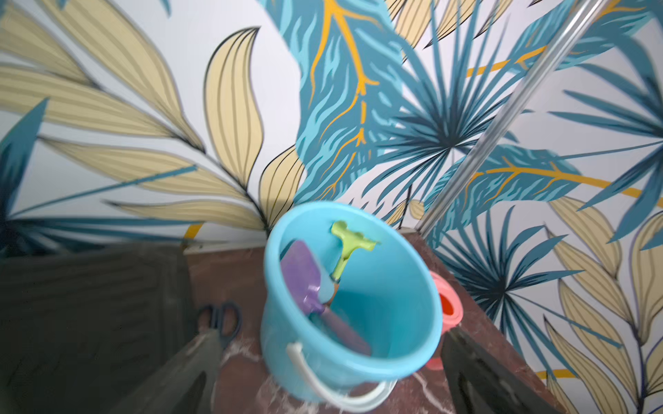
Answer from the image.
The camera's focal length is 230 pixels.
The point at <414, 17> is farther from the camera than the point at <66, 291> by 12.8 centimeters.
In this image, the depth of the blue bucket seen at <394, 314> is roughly 32.9 centimeters.
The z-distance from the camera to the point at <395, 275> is 34.5 centimeters.
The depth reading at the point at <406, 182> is 62.9 centimeters.
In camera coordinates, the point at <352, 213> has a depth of 35.5 centimeters.
